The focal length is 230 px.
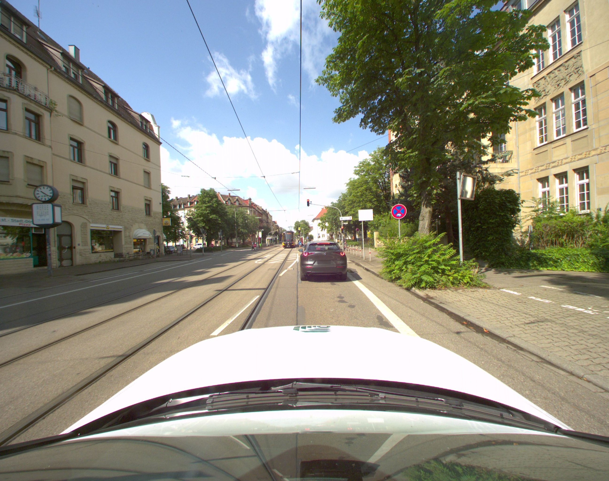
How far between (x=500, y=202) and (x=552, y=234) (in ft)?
16.3

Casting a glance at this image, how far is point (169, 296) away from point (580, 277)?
39.6 feet

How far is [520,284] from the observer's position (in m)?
6.29

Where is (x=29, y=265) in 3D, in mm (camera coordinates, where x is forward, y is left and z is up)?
(15217, 18687, -1730)

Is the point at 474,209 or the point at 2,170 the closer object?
the point at 474,209

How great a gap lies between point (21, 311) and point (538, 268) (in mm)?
16423

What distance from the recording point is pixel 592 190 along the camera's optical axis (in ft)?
34.9

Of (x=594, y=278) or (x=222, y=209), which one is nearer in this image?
(x=594, y=278)

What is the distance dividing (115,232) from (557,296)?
1238 inches

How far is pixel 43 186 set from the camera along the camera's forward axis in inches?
610

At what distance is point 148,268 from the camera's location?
59.2ft

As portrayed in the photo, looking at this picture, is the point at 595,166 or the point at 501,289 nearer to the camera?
the point at 501,289

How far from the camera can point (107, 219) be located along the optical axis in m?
21.8

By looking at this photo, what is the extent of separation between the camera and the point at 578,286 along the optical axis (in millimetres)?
5703

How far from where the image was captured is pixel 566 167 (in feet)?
38.2

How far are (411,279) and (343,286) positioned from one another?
2.09m

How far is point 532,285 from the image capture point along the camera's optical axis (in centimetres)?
611

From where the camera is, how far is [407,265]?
7.38 metres

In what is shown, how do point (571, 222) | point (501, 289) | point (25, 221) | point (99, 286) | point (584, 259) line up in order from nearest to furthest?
point (501, 289), point (584, 259), point (99, 286), point (571, 222), point (25, 221)

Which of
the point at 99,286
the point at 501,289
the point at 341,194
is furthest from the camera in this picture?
the point at 341,194

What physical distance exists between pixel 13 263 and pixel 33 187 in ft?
16.2

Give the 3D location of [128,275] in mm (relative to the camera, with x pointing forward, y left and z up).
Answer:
(13767, 10890, -2191)

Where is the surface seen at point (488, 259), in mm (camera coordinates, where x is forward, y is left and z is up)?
(9309, -7346, -839)
